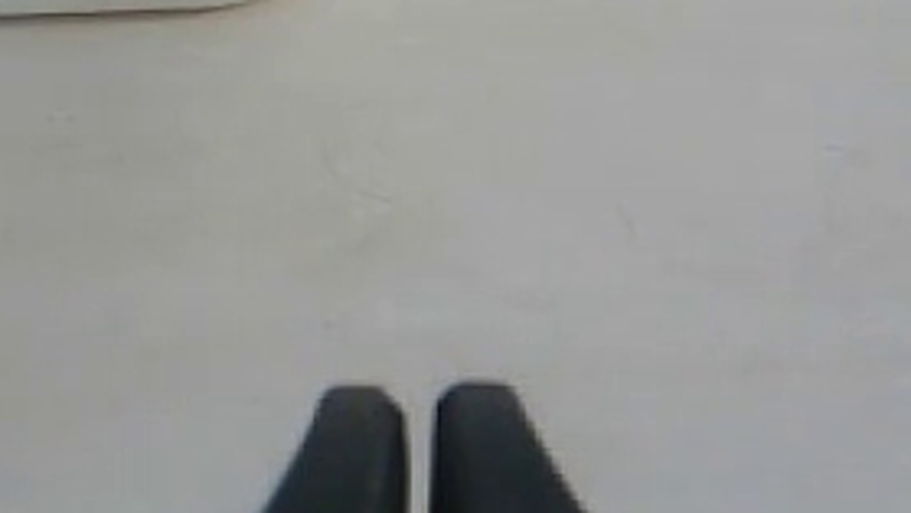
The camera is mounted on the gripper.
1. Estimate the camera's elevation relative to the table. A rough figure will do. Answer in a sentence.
It's 27 centimetres up.
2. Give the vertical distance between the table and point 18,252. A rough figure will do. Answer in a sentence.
Its height is 0 centimetres.
